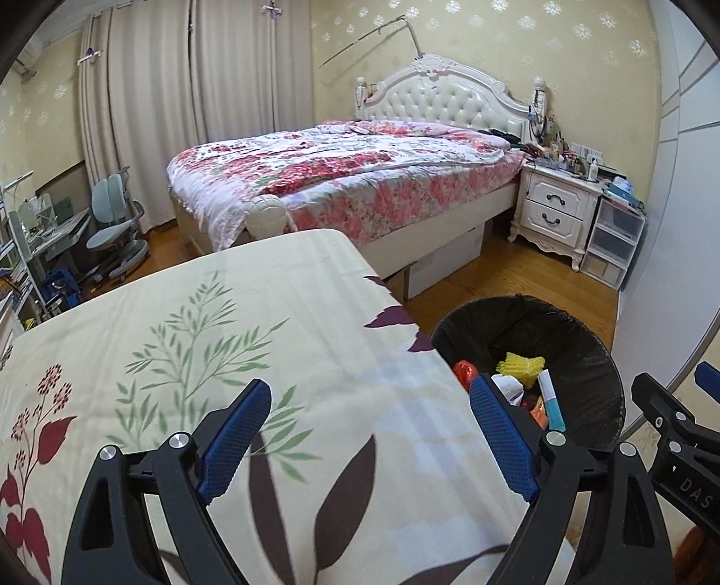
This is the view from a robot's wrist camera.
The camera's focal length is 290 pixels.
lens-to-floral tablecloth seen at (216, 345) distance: 0.2 m
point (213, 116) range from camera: 2.1 m
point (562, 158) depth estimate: 1.4 m
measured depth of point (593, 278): 1.4 m
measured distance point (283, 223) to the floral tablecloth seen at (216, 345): 0.4 m
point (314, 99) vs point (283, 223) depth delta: 2.2 m
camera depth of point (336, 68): 2.5 m
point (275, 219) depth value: 0.6 m
